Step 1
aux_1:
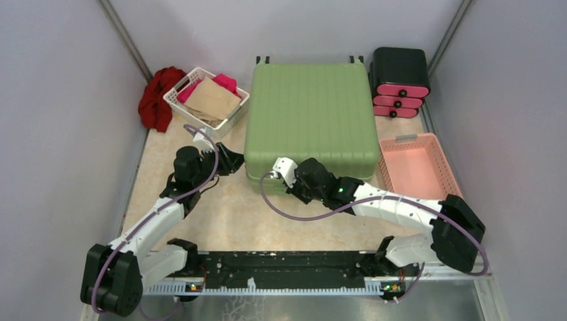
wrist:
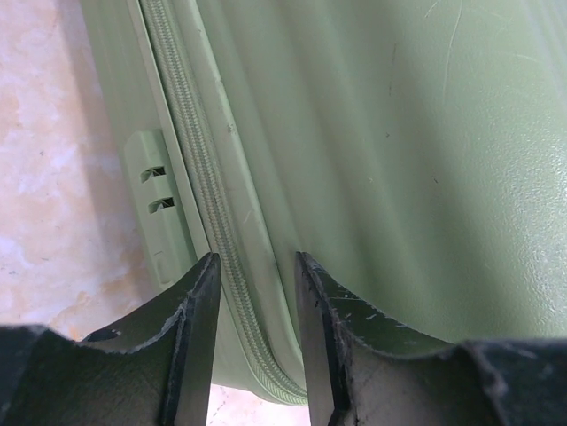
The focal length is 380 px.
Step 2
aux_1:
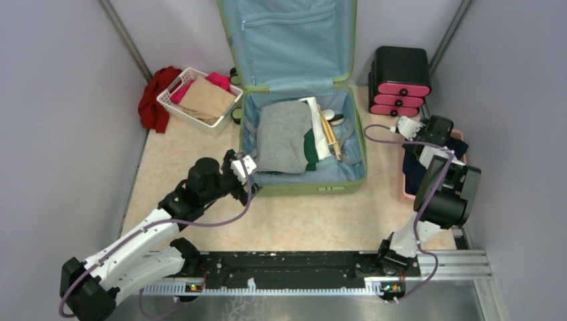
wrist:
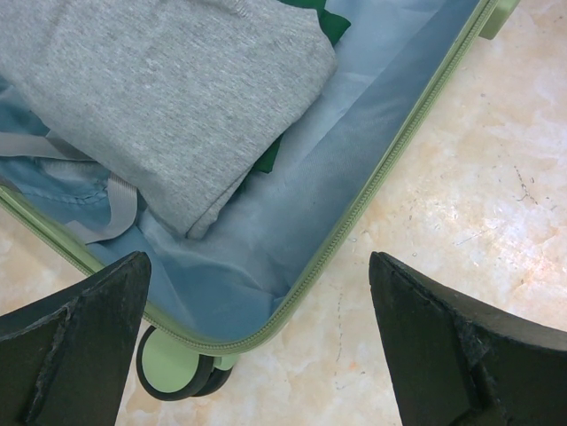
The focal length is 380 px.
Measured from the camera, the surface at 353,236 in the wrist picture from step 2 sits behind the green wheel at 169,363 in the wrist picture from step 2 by five centimetres.
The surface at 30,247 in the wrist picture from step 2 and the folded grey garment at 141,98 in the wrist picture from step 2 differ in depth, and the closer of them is the folded grey garment at 141,98 in the wrist picture from step 2.
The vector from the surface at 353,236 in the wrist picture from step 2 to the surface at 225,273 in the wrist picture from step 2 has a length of ten centimetres.
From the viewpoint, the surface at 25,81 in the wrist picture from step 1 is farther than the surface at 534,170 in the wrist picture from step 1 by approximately thirteen centimetres.
